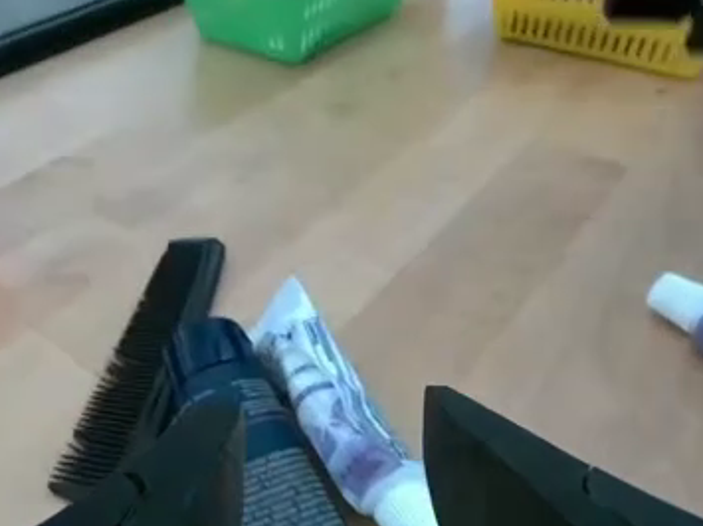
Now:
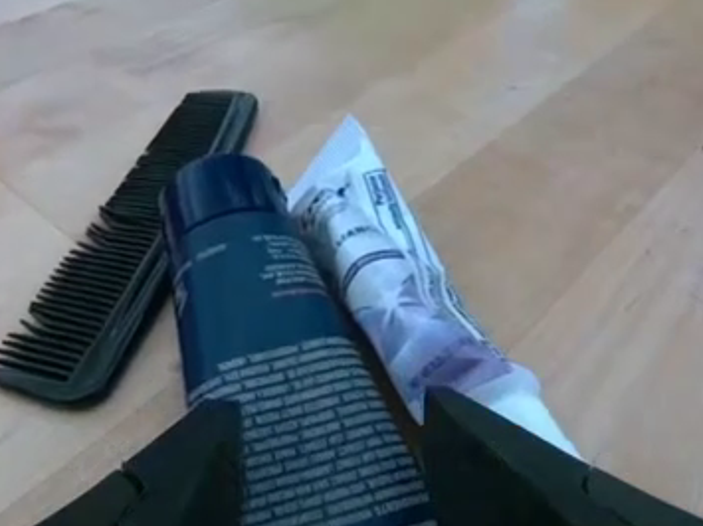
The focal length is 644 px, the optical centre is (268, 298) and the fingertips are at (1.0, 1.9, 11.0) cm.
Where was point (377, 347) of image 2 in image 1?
[319, 452]
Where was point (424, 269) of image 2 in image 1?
[348, 391]
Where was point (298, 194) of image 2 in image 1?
[259, 335]
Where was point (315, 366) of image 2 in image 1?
[279, 470]
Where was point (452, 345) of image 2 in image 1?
[365, 451]
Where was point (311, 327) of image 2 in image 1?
[275, 443]
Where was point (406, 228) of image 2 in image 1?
[335, 360]
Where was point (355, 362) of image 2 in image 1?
[305, 464]
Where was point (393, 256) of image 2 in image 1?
[325, 386]
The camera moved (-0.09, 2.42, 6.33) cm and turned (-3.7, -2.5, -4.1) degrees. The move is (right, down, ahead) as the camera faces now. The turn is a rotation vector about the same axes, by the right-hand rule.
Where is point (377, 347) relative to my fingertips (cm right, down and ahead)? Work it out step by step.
In image 1: (319, 452)
Lens distortion: small
Without the rotation = (319, 452) rotated by (3.7, 2.5, 4.1) degrees = (337, 413)
Parallax in y = 413 - 347 = 66 px
Pixels from centre = 413 - 298 = 115 px
Depth = (focal length × move down - pixels from centre × move ahead) / parallax = (644 × 2.42 - 115 × 6.33) / 66 = (1558.48 - 727.95) / 66 = 830.53 / 66 = 12.6 cm
Right of the camera = (x - centre x) × depth / focal length = (377 - 268) × 12.6 / 644 = 2.1 cm
Down from the camera = (y - centre y) × depth / focal length = (347 - 298) × 12.6 / 644 = 1.0 cm
From the fingertips = (right, down, depth) - fingertips = (2.1, 1.0, 12.6) - (1.0, 1.9, 11.0) = (1.1, -0.9, 1.6) cm
Between the fingers? no
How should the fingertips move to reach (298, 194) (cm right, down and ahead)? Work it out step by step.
In image 1: (259, 335)
Lens distortion: small
Without the rotation = (259, 335) rotated by (3.7, 2.5, 4.1) degrees = (286, 294)
Parallax in y = 294 - 194 = 100 px
Pixels from centre = 294 - 298 = -4 px
Depth = (focal length × move down - pixels from centre × move ahead) / parallax = (644 × 2.42 - (-4) × 6.33) / 100 = (1558.48 - (-25.32)) / 100 = 1583.8 / 100 = 15.8 cm
Right of the camera = (x - centre x) × depth / focal length = (298 - 268) × 15.8 / 644 = 0.7 cm
Down from the camera = (y - centre y) × depth / focal length = (194 - 298) × 15.8 / 644 = -2.6 cm
From the fingertips = (right, down, depth) - fingertips = (0.7, -2.6, 15.8) - (1.0, 1.9, 11.0) = (-0.3, -4.5, 4.8) cm
Between the fingers? no
